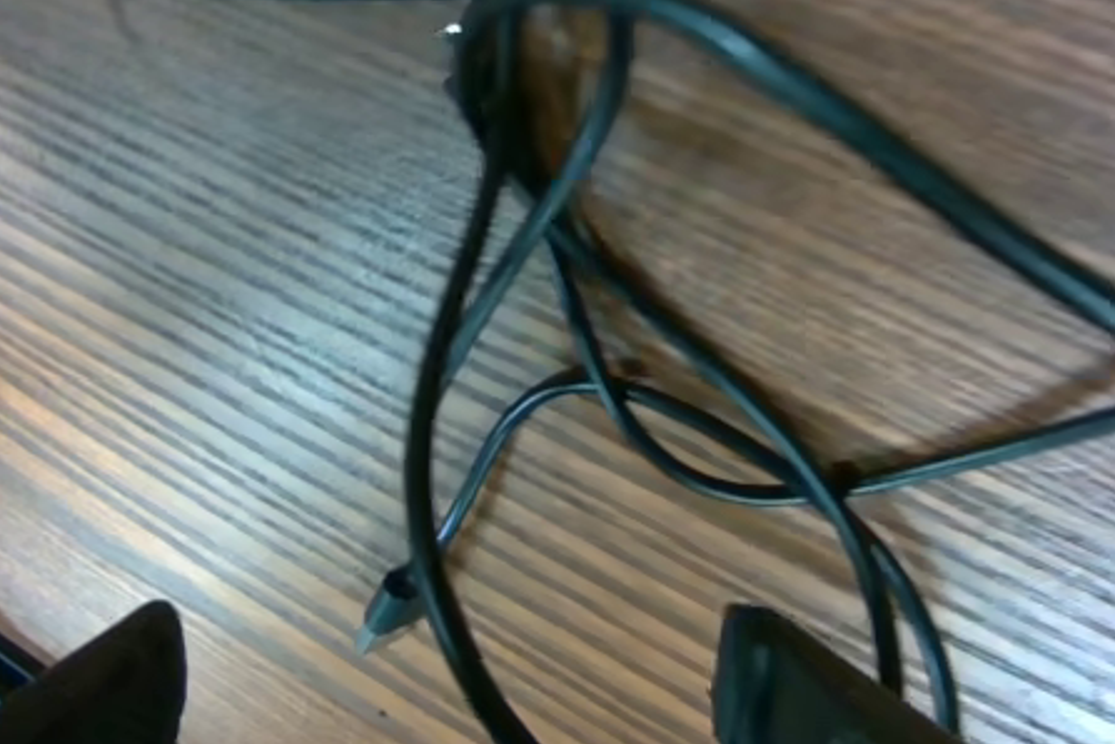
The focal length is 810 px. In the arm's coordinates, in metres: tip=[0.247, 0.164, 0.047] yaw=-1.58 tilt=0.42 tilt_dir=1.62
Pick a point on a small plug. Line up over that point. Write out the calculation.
Small plug: at (390, 612)
Spot straight below the gripper: (599, 415)
Offset right in the picture ≈ -0.045 m
Offset up in the picture ≈ -0.065 m
Picture right, in the arm's axes = (cos(yaw), sin(yaw)) = (cos(-1.58), sin(-1.58)) = (-0.009, -1.000)
Picture up, in the arm's axes = (-sin(yaw), cos(yaw)) = (1.000, -0.009)
Move = offset right × picture right + offset up × picture up = -0.045 × (-0.009, -1.000) + (-0.065) × (1.000, -0.009) = (-0.065, 0.046) m
Goal = tip + move = (0.247, 0.164) + (-0.065, 0.046) = (0.182, 0.210) m
Length of the move = √((-0.065)² + 0.046²) = 0.080 m
Lined up before the move (within 0.02 m)? 0.080 ≥ 0.02, so no
